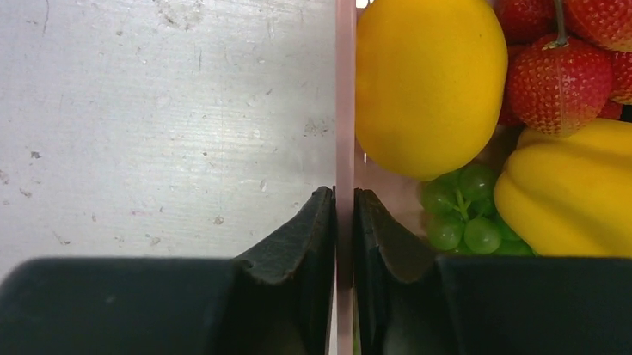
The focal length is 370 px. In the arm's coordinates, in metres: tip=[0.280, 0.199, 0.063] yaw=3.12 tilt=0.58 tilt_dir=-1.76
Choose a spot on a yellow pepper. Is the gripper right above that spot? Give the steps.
Yellow pepper: at (608, 191)
Going straight down, the gripper lands at: (343, 193)
Gap right in the picture ≈ 0.095 m
Gap up in the picture ≈ 0.007 m
Picture right, in the arm's axes = (cos(yaw), sin(yaw)) = (cos(3.12), sin(3.12)) = (-1.000, 0.022)
Picture up, in the arm's axes = (-sin(yaw), cos(yaw)) = (-0.022, -1.000)
Move = gap right · picture right + gap up · picture up = 0.095 · (-1.000, 0.022) + 0.007 · (-0.022, -1.000) = (-0.095, -0.005) m
New position = tip + move = (0.280, 0.199) + (-0.095, -0.005) = (0.185, 0.194) m
Distance to move = √((-0.095)² + (-0.005)²) = 0.095 m
Lined up (within 0.02 m)? 0.095 ≥ 0.02, so no
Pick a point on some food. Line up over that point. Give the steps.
Food: at (431, 45)
Going straight down, the gripper lands at: (343, 193)
Gap right in the picture ≈ 0.030 m
Gap up in the picture ≈ 0.058 m
Picture right, in the arm's axes = (cos(yaw), sin(yaw)) = (cos(3.12), sin(3.12)) = (-1.000, 0.022)
Picture up, in the arm's axes = (-sin(yaw), cos(yaw)) = (-0.022, -1.000)
Move = gap right · picture right + gap up · picture up = 0.030 · (-1.000, 0.022) + 0.058 · (-0.022, -1.000) = (-0.031, -0.057) m
New position = tip + move = (0.280, 0.199) + (-0.031, -0.057) = (0.249, 0.142) m
Distance to move = √((-0.031)² + (-0.057)²) = 0.065 m
Already lined up (within 0.02 m)? 0.065 ≥ 0.02, so no
